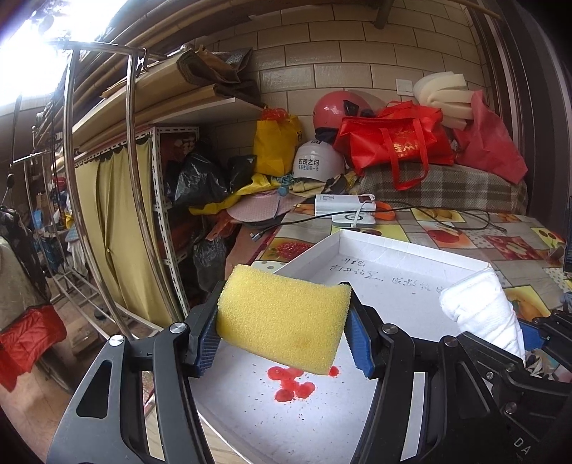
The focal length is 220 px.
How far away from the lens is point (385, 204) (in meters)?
0.521

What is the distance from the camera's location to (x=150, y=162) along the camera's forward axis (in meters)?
0.719

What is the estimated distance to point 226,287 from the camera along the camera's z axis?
0.317 feet

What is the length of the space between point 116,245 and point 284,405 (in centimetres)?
121.4

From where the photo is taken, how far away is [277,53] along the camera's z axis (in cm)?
83.1

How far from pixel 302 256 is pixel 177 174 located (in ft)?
2.473

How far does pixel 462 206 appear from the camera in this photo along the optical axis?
1.880ft

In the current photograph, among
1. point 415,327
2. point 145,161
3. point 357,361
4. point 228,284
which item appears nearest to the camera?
point 357,361

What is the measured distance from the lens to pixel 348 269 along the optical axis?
0.968ft

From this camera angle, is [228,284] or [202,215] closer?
[228,284]

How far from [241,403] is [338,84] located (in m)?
1.123

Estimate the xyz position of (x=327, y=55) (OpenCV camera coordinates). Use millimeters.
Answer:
(213, -851, 783)

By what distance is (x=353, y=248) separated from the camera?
1.076 ft

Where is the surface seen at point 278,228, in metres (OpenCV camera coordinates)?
(-0.010, -0.009, 0.446)

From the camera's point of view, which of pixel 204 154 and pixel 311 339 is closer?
pixel 311 339

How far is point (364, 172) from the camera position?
663 millimetres

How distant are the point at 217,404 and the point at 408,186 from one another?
0.708m

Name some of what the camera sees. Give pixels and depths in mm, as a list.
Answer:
- shallow white tray (410, 247): 274 mm
- yellow sponge (282, 317): 87 mm
